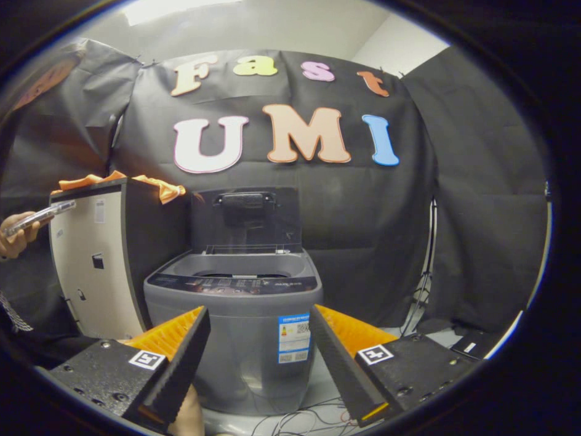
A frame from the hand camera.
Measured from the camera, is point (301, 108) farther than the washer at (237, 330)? yes
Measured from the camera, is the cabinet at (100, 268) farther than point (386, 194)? no
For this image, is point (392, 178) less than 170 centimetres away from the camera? yes
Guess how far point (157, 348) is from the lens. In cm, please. I'd estimate 6.7 centimetres.
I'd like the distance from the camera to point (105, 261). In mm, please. 339 millimetres or so.
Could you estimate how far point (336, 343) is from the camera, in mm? About 87 millimetres.
